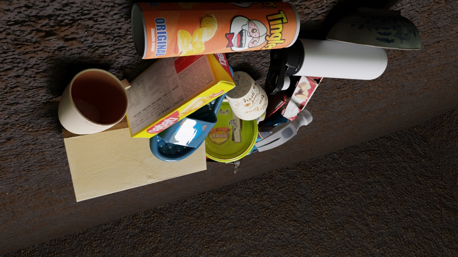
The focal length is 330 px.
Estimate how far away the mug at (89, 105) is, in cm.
50.3
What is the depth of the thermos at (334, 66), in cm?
60.2
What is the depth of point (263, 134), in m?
1.038
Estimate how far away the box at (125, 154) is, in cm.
63.2
